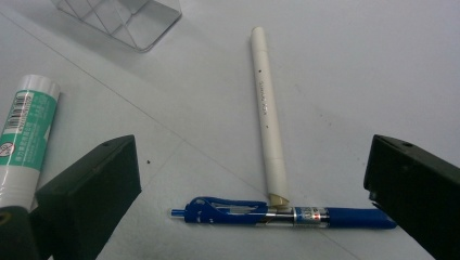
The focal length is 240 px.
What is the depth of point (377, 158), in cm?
8.4
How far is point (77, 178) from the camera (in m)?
0.063
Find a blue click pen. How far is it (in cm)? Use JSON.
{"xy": [281, 213], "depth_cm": 14.1}
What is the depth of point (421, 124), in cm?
16.8
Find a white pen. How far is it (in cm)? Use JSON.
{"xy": [267, 114], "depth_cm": 16.5}
